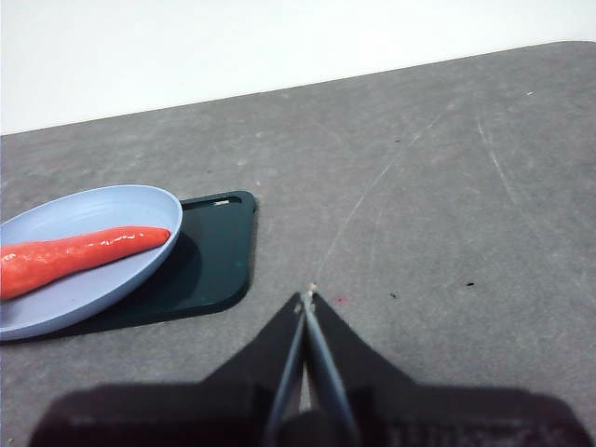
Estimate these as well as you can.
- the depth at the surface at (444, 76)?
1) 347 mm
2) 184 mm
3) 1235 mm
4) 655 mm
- 4)
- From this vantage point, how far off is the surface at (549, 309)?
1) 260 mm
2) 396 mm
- 1)
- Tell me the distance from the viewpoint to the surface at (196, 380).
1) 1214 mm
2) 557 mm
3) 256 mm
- 3)
